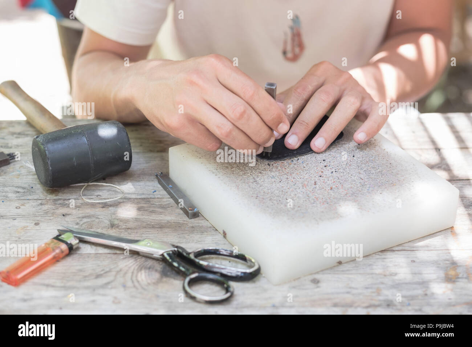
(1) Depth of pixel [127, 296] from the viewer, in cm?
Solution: About 60.5 centimetres
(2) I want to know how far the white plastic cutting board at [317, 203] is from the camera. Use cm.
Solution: About 66.8 centimetres
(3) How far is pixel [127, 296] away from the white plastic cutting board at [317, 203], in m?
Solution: About 0.200 metres
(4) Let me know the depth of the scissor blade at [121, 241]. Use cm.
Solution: About 65.1 centimetres
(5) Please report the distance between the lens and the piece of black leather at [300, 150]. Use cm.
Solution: About 75.5 centimetres
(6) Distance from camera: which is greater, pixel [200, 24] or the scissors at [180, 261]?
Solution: Pixel [200, 24]
